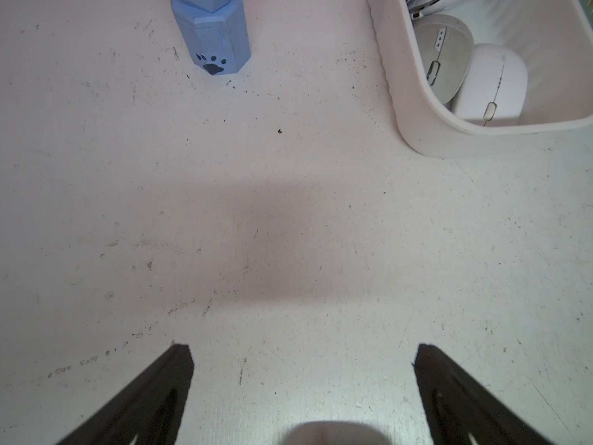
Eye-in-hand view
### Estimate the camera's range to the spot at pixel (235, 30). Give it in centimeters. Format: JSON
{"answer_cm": 21.8}

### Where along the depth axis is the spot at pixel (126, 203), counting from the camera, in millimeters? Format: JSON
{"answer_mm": 218}

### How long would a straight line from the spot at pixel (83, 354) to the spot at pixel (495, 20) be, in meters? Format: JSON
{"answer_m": 0.501}

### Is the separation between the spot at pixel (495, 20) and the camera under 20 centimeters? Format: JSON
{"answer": false}

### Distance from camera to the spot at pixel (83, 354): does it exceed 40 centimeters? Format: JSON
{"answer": false}

